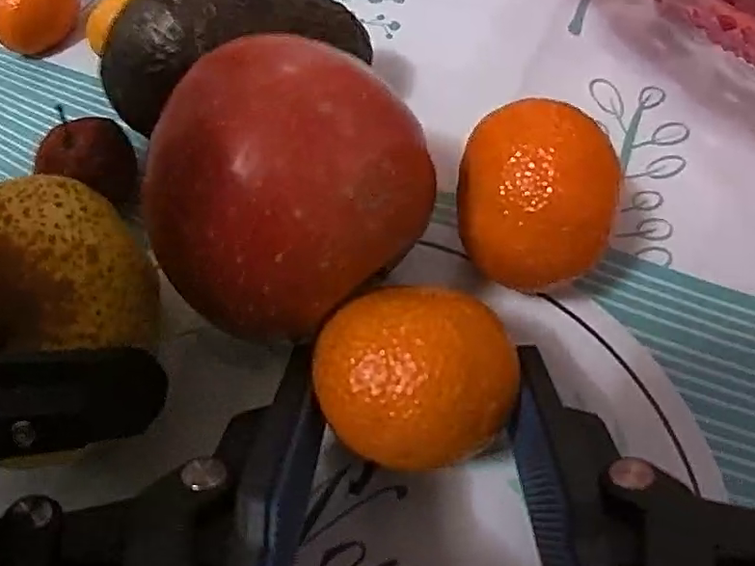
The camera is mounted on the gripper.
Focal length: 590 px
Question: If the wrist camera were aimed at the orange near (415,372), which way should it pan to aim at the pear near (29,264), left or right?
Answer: Left.

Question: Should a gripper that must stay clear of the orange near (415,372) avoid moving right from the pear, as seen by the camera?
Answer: Yes.

